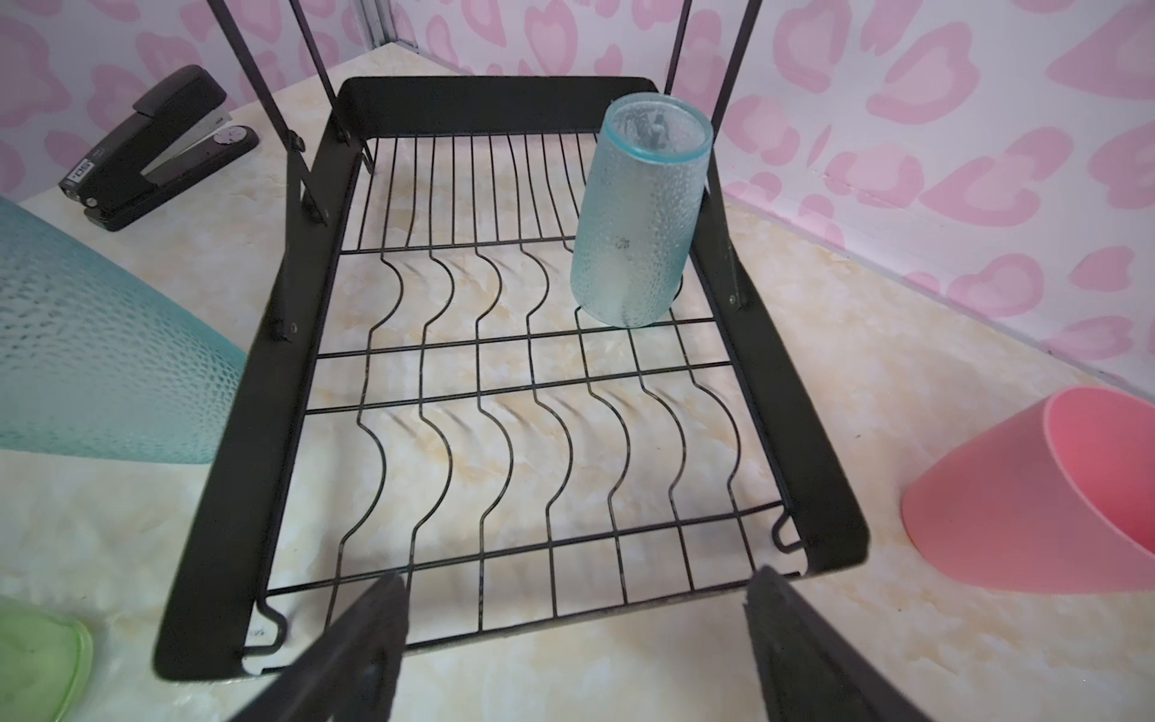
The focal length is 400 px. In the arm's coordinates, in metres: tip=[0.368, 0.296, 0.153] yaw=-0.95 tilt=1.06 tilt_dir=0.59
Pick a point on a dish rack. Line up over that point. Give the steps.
Dish rack: at (262, 401)
Where the gripper would land: (558, 626)
Error right in the picture ≈ -0.154 m
Error up in the picture ≈ 0.091 m
Picture right, in the arm's axes = (cos(yaw), sin(yaw)) = (cos(-0.95), sin(-0.95)) = (0.582, -0.813)
Picture up, in the arm's axes = (-sin(yaw), cos(yaw)) = (0.813, 0.582)
Move = error right · picture right + error up · picture up = -0.154 · (0.582, -0.813) + 0.091 · (0.813, 0.582) = (-0.016, 0.178) m
Goal = tip + move = (0.368, 0.296) + (-0.016, 0.178) = (0.352, 0.474) m
Distance to move = √((-0.016)² + 0.178²) = 0.179 m
Lined up already (within 0.02 m)? 0.179 ≥ 0.02, so no
